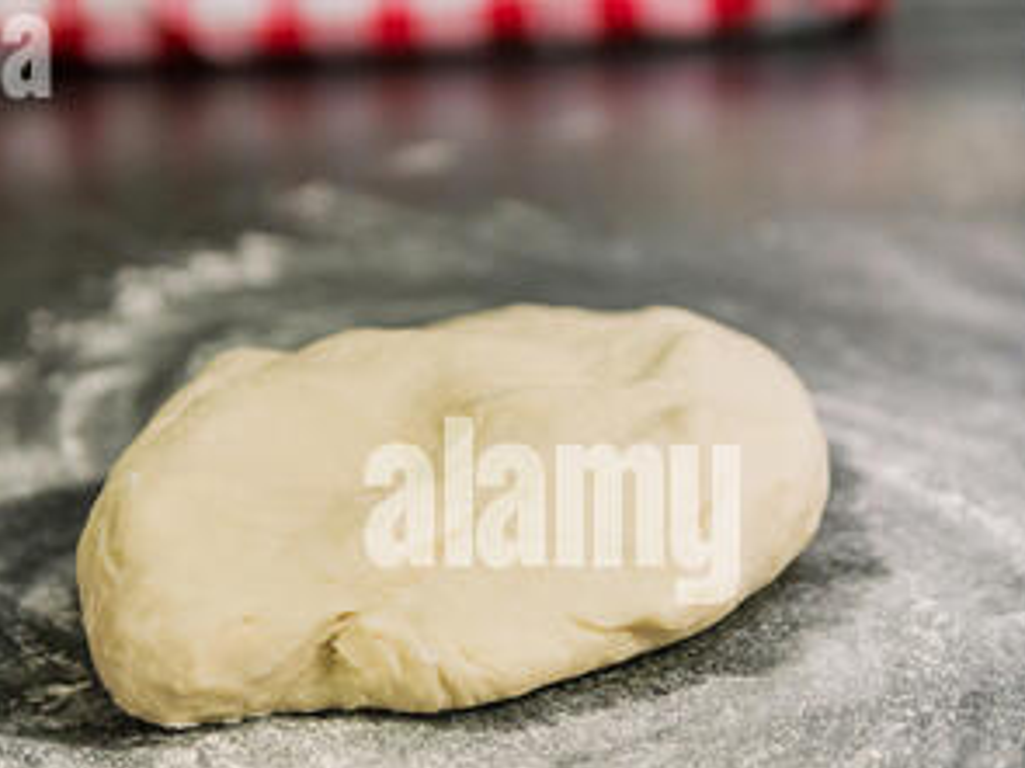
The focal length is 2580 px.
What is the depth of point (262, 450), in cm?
70.2
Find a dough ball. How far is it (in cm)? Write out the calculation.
Location: (498, 543)
Endpoints: (81, 592), (818, 432)
Apparent size = √((818 - 81)² + (592 - 432)²) = 754 px
Real size ≈ 20.0 cm
Distance = focal length × real size / apparent size = 2580 × 20.0 / 754 = 68.4 cm
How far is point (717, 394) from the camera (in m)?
0.720
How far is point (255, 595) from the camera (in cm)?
65.8
